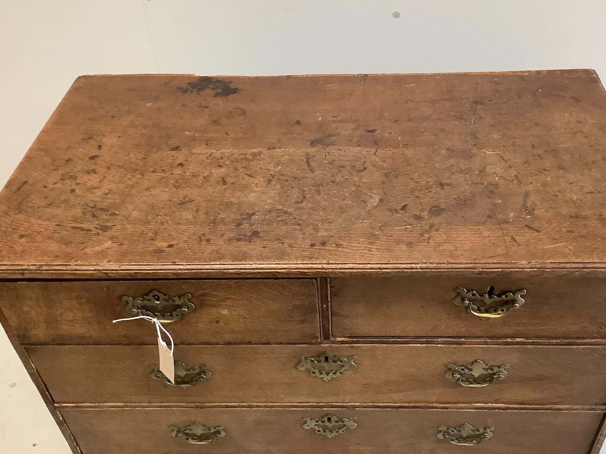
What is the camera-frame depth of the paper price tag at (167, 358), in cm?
102.7
